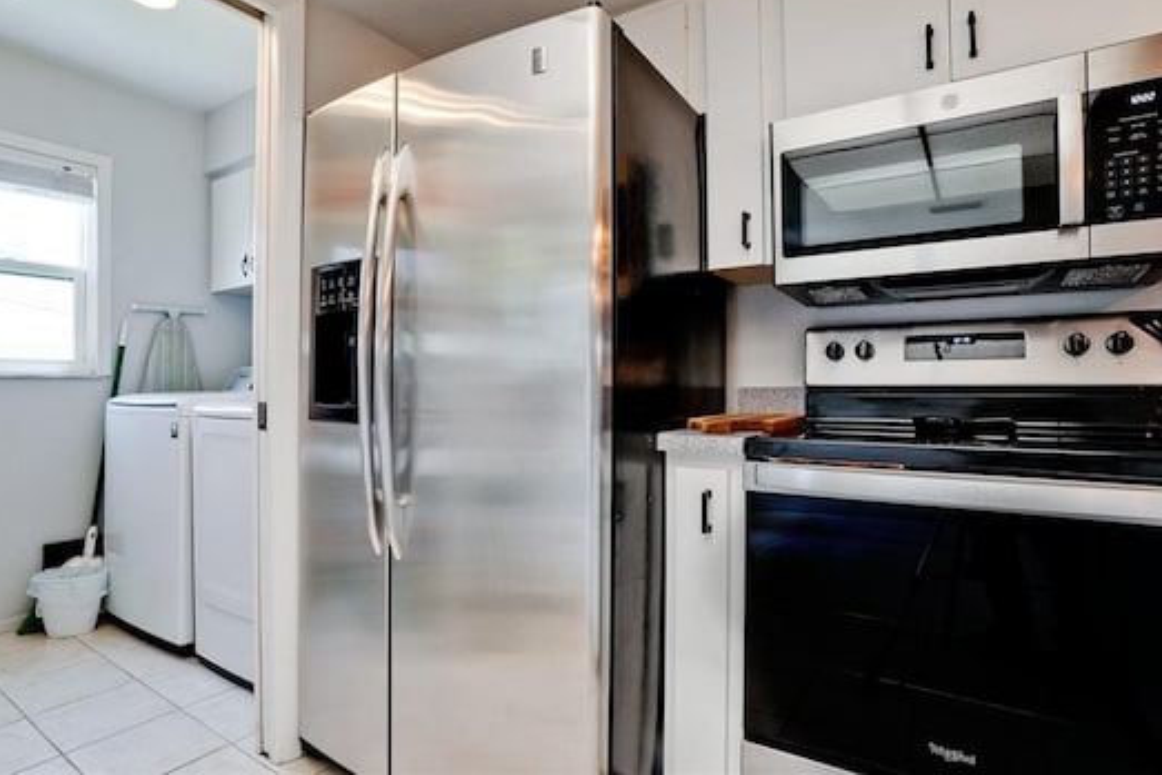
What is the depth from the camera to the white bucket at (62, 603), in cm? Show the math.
Opposite edges: (27, 592), (107, 592)
Actual size across the view ≈ 32.6 cm
Size in pixels = 107 - 27 = 80 px
Focal length ≈ 630 px
Distance = focal length * actual size / size in pixels = 630 * 32.6 / 80 = 256.7 cm
